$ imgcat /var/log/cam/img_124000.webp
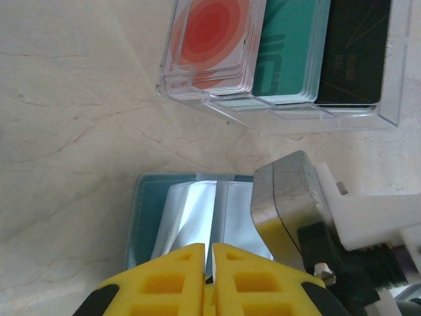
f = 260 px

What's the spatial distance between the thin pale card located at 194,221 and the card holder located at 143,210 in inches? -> 1.5
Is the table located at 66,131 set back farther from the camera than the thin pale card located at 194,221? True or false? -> False
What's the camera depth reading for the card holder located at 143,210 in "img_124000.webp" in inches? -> 6.3
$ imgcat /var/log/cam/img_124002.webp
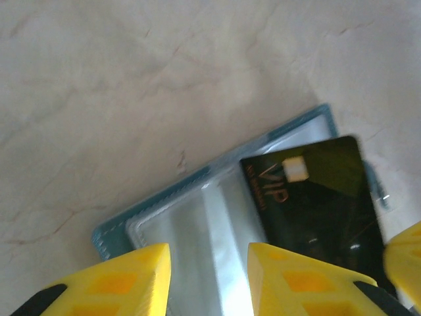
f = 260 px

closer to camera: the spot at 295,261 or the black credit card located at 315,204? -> spot at 295,261
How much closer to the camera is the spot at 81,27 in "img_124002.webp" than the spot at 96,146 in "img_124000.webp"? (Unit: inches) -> 1.7
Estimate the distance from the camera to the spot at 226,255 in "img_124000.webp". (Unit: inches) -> 3.1
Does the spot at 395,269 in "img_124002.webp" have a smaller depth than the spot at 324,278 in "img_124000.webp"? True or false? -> False
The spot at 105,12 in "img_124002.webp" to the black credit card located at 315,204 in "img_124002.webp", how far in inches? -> 4.9
